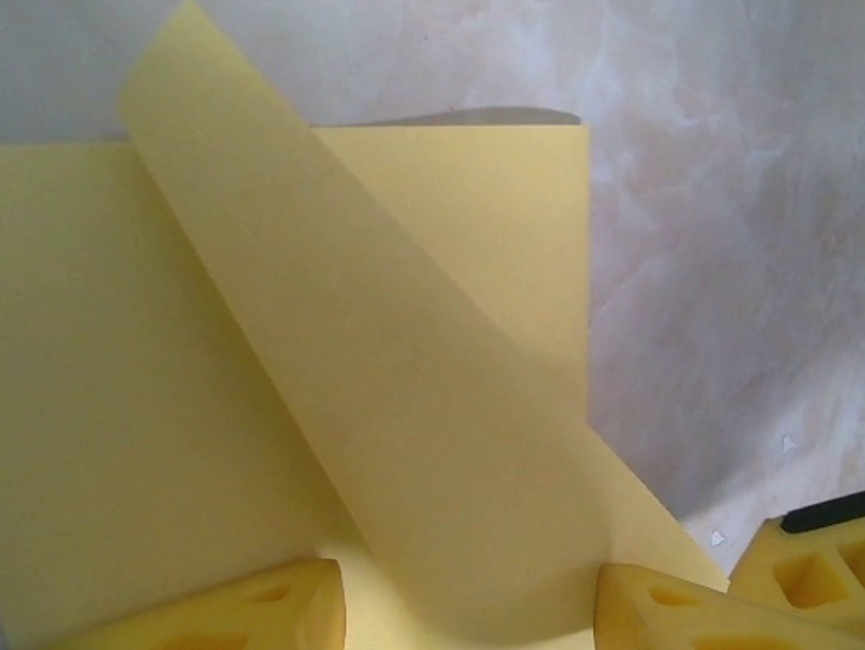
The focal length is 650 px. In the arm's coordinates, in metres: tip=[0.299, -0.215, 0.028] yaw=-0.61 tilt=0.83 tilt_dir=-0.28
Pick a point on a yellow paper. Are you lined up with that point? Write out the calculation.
Yellow paper: pixel (483, 491)
Spot straight below the gripper: (468, 595)
Error right in the image ~ 0.000 m
Error up in the image ~ 0.017 m
Image right, in the arm's axes = (cos(yaw), sin(yaw)) = (cos(-0.61), sin(-0.61)) = (0.820, -0.573)
Image up, in the arm's axes = (-sin(yaw), cos(yaw)) = (0.573, 0.820)
Move = error right * image right + error up * image up = 0.000 * (0.820, -0.573) + 0.017 * (0.573, 0.820) = (0.010, 0.014) m
Goal = tip + move = (0.299, -0.215) + (0.010, 0.014) = (0.309, -0.201) m
Distance to move = sqrt(0.010**2 + 0.014**2) = 0.017 m
Lined up (within 0.02 m)? 0.017 < 0.02, so yes
